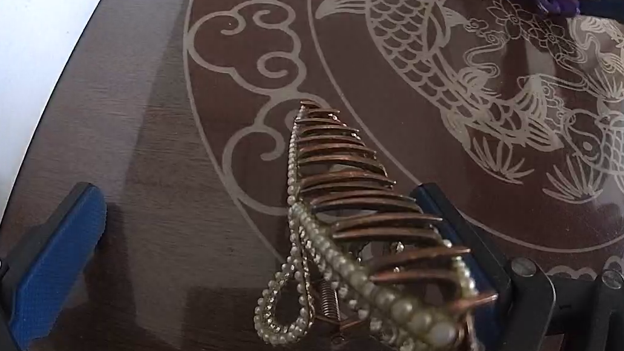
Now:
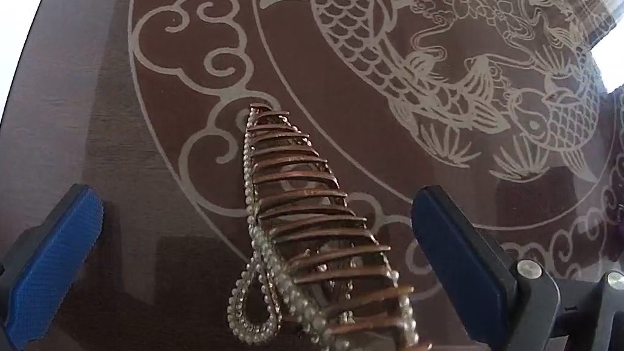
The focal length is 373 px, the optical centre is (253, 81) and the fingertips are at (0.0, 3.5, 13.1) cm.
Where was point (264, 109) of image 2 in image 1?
[314, 107]
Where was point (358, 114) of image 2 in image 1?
[410, 123]
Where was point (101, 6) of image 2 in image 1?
[158, 11]
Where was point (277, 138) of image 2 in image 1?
[325, 129]
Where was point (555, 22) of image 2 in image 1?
[607, 48]
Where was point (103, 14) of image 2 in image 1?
[160, 15]
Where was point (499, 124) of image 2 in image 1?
[552, 142]
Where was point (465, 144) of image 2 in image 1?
[518, 160]
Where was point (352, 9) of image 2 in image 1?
[406, 24]
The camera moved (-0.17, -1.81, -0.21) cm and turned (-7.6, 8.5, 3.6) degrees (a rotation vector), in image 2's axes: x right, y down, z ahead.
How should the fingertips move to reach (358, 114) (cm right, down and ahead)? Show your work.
Match in image 1: (410, 123)
Lens distortion: small
With the camera's turn undone = (410, 123) rotated by (7.6, -8.5, -3.6) degrees = (348, 65)
Shift in y = 65 - 114 = -49 px
Pixels from centre = 65 - 81 = -16 px
Depth = (focal length · move down - pixels from centre · move ahead) / shift = (373 · (-1.81) - (-16) · (-0.21)) / (-49) = (-675.13 - 3.36) / (-49) = -678.49 / (-49) = 13.8 cm
Right of the camera = (x - centre x) · depth / focal length = (358 - 253) · 13.8 / 373 = 3.9 cm
Down from the camera = (y - centre y) · depth / focal length = (114 - 81) · 13.8 / 373 = 1.2 cm
Offset = (right, down, depth) - fingertips = (3.9, 1.2, 13.8) - (0.0, 3.5, 13.1) = (3.9, -2.3, 0.7) cm
Would the fingertips close on that exact spot? no
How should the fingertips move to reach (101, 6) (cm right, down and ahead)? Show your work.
Match in image 1: (158, 11)
Lens distortion: noticeable, but triangulation still works here
With the camera's turn undone = (158, 11) rotated by (7.6, -8.5, -3.6) degrees = (85, -39)
Shift in y = -39 - 6 = -45 px
Pixels from centre = -39 - 81 = -120 px
Depth = (focal length · move down - pixels from centre · move ahead) / shift = (373 · (-1.81) - (-120) · (-0.21)) / (-45) = (-675.13 - 25.2) / (-45) = -700.33 / (-45) = 15.6 cm
Right of the camera ≈ -6.9 cm
Down from the camera ≈ -3.4 cm
Offset = (right, down, depth) - fingertips = (-6.9, -3.4, 15.6) - (0.0, 3.5, 13.1) = (-6.9, -6.9, 2.5) cm
Would the fingertips close on that exact spot? no
